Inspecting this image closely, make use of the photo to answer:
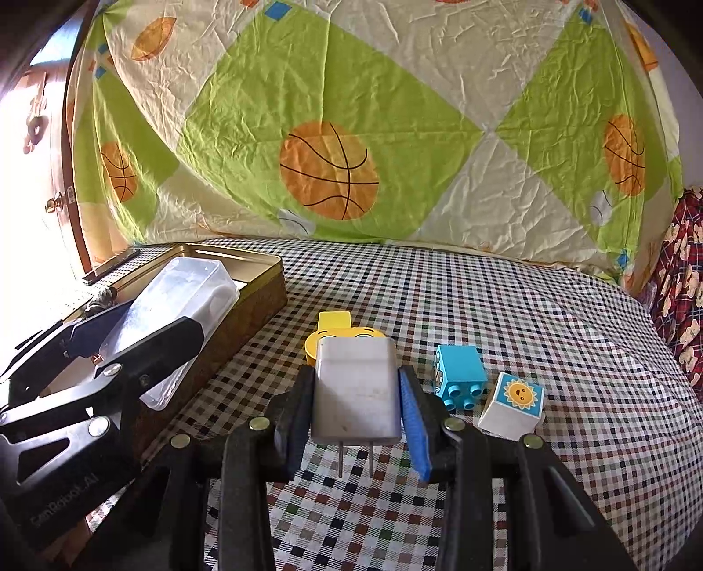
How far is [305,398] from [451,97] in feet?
1.344

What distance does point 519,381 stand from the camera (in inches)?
6.33

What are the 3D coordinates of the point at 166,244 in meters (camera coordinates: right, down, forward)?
(-0.436, -0.133, 0.505)

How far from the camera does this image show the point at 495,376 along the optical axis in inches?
8.09

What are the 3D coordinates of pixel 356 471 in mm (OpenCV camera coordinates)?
(1, 103, 142)

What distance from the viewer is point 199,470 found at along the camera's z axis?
60 mm

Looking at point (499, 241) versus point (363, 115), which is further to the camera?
point (499, 241)

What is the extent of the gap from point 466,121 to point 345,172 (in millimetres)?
200

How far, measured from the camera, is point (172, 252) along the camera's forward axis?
1.057 feet

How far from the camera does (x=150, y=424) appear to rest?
14.0 cm

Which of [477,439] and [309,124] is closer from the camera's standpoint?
[477,439]

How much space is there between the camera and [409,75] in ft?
0.907

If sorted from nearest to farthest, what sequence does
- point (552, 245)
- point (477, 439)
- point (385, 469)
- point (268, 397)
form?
point (477, 439)
point (385, 469)
point (268, 397)
point (552, 245)

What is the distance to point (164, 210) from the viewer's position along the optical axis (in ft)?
1.474

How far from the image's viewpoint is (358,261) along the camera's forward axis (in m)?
0.396

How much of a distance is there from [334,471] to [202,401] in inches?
4.54

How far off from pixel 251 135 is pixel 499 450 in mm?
472

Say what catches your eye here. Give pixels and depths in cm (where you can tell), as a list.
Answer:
- white charger [357,391]: 10.7 cm
- yellow face block [340,332]
- sun cube [512,405]: 14.4 cm
- blue block [460,377]: 17.0 cm
- checked cloth [549,316]: 27.9 cm
